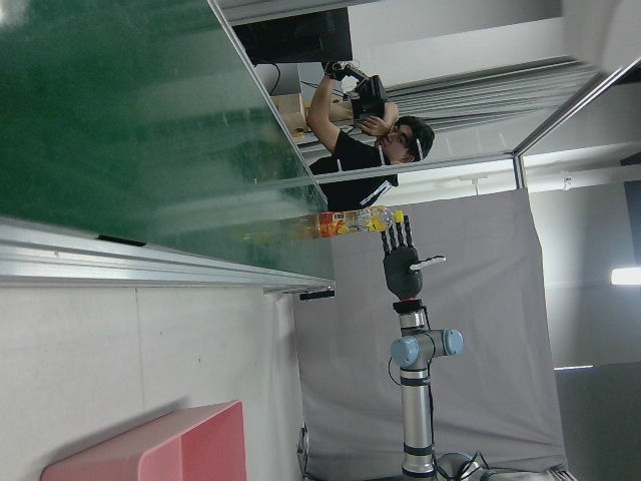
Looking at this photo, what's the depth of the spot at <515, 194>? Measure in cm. Somewhere near 172.9 cm.
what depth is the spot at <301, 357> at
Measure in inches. About 69.6 in.
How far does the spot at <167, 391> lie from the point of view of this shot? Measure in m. Depth: 0.702 m.
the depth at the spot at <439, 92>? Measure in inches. Estimated at 112.7 in.
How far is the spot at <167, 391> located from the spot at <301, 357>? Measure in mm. They're about 1100 mm apart.
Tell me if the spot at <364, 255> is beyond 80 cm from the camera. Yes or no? Yes
